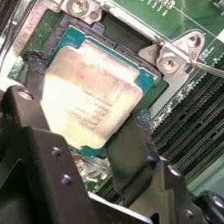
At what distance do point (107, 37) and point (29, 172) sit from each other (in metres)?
0.079

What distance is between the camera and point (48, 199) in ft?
0.225

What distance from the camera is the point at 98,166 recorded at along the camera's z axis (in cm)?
17.3

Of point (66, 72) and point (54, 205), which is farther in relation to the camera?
point (66, 72)

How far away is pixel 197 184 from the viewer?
191 millimetres

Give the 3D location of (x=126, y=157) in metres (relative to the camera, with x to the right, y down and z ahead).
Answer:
(0.006, 0.019, 0.139)

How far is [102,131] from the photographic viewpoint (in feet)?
0.502

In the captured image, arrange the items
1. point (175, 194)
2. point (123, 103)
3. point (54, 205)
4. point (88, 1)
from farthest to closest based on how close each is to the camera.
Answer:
1. point (123, 103)
2. point (88, 1)
3. point (175, 194)
4. point (54, 205)

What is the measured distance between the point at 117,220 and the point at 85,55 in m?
0.074

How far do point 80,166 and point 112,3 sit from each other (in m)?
0.083

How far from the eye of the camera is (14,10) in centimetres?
12.9

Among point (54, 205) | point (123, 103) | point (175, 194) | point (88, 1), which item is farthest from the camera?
point (123, 103)

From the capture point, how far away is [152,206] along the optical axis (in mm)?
106

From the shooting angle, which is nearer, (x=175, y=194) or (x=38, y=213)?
(x=38, y=213)

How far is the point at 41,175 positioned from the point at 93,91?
0.074m

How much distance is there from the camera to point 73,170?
0.082 m

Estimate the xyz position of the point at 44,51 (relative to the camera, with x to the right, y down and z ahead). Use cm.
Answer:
(-2.9, -2.6, 13.7)

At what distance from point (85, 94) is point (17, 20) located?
42 millimetres

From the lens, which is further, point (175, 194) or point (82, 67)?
point (82, 67)

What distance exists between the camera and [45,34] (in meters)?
0.136

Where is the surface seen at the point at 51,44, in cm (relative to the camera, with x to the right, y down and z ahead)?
(-2.6, -2.8, 13.6)

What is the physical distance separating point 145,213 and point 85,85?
0.061m

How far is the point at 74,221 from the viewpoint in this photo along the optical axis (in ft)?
0.218
